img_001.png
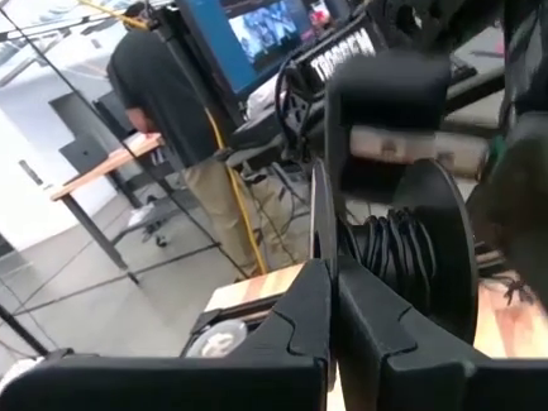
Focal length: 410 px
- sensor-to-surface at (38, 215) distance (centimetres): 530
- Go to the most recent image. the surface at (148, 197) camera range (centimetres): 387
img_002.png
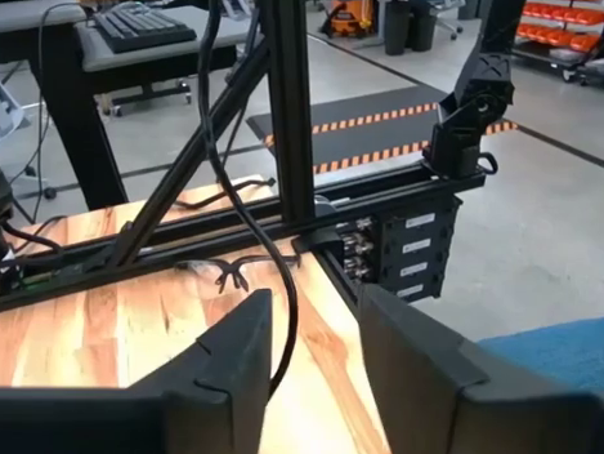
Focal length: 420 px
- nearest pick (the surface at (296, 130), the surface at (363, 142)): surface at (296, 130)
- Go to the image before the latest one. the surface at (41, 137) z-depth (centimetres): 528
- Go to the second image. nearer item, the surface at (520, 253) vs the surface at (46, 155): surface at (520, 253)
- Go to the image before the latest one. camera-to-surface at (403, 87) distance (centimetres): 13
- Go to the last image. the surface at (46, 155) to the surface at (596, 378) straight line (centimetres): 283
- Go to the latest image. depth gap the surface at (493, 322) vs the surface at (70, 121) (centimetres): 60
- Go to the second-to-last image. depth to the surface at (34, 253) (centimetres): 532
